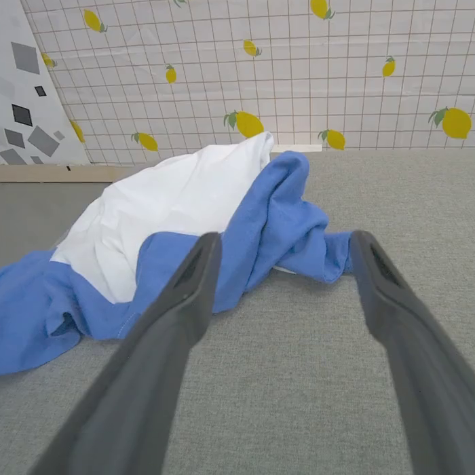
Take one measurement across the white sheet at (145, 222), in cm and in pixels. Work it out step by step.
Real span ≈ 22.3 cm
Endpoints: (78, 273), (267, 132)
Apparent span = √((267 - 78)² + (273 - 132)²) = 236 px
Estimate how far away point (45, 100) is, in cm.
100.2
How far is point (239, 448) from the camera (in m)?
0.192
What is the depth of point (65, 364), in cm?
24.3
